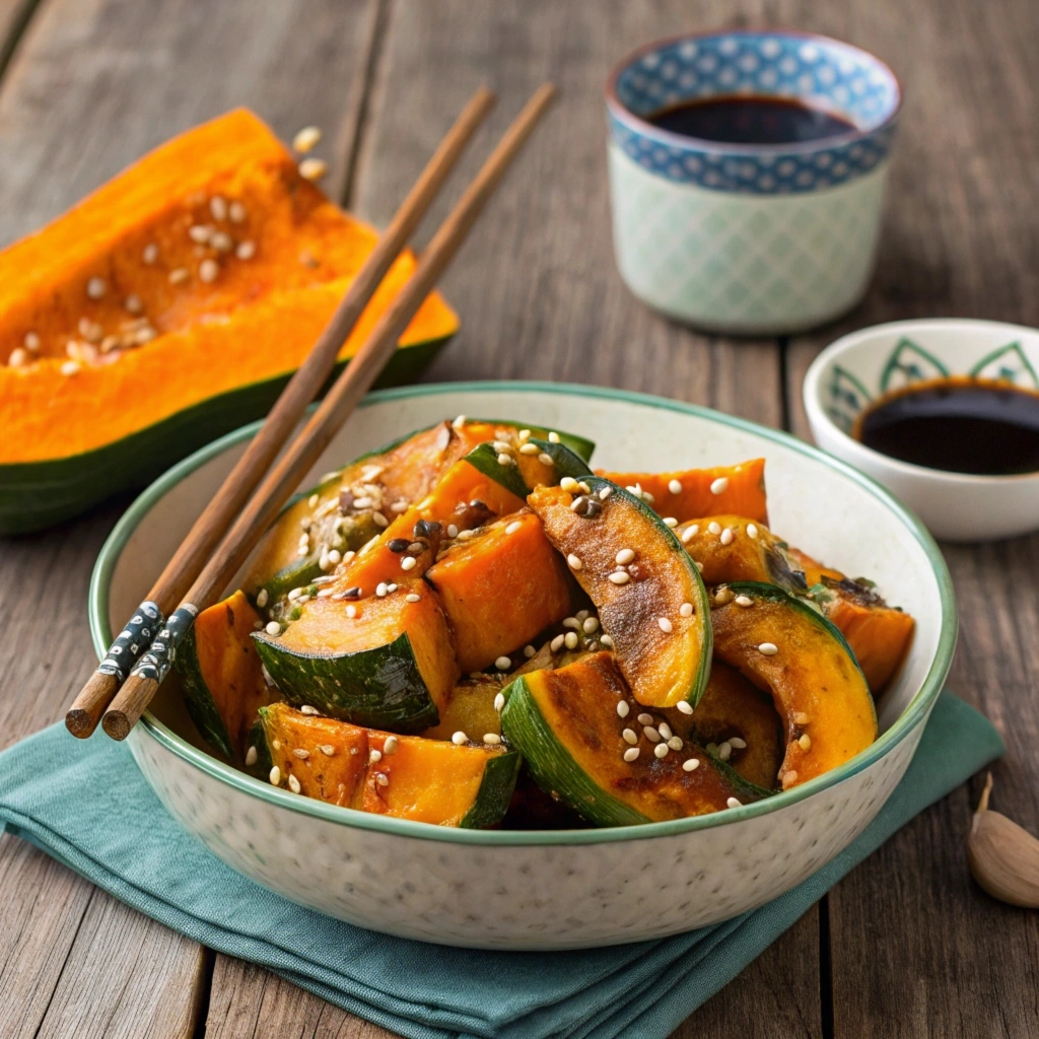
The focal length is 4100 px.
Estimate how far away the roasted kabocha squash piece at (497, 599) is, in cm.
97.7
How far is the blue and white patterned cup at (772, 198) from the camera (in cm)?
114.2
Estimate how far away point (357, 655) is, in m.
0.967
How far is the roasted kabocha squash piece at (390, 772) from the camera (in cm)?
93.7
